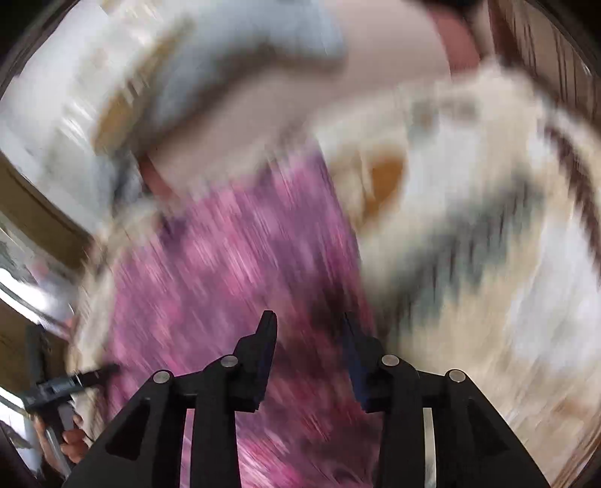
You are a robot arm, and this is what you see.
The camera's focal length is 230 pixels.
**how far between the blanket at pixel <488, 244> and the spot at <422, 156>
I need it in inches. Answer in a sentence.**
Going straight from the blanket at pixel <488, 244> to the spot at <422, 156> covers 4.0 inches.

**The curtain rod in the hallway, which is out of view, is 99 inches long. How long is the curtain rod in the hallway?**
The curtain rod in the hallway is 99 inches long.

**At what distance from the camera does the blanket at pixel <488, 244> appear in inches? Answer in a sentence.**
The z-distance from the camera to the blanket at pixel <488, 244> is 4.2 inches.

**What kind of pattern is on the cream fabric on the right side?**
It has a leafy, plant-like pattern with a long feathery frond.

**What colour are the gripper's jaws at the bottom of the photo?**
The gripper's jaws are black.

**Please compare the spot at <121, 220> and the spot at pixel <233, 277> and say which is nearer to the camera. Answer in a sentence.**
Weighing the spot at <121, 220> against the spot at pixel <233, 277> for camera distance, the nearer is the spot at pixel <233, 277>.

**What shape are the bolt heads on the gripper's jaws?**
The bolt heads are round.

